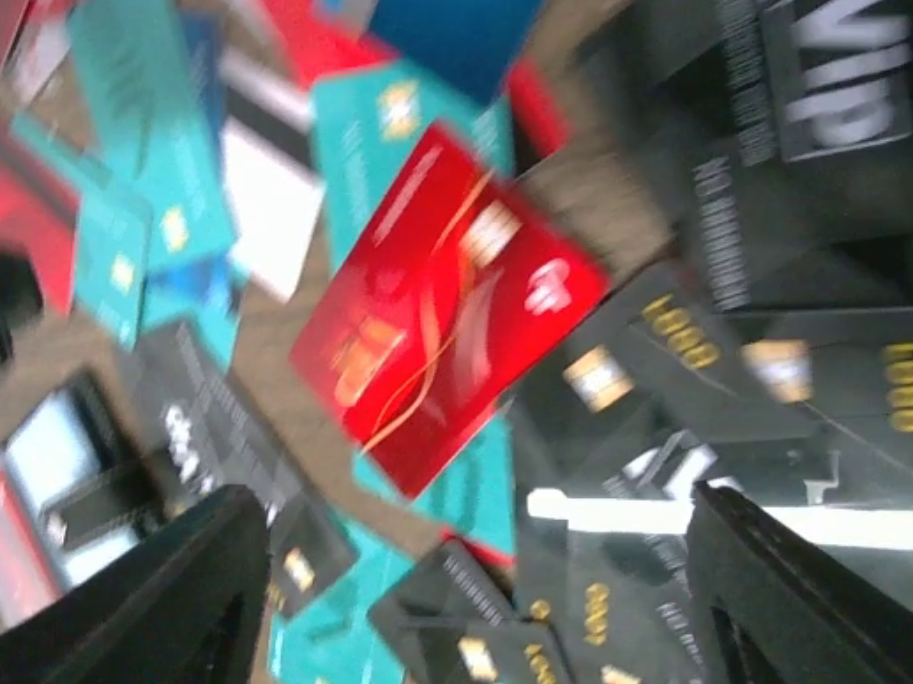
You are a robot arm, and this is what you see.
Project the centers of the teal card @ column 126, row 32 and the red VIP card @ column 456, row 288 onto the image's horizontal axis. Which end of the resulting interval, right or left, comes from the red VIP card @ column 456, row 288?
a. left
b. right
b.
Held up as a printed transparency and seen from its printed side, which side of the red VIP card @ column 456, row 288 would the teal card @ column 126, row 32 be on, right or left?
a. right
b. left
b.
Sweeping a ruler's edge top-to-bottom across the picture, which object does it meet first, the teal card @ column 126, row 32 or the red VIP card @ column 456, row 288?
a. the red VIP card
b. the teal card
b.
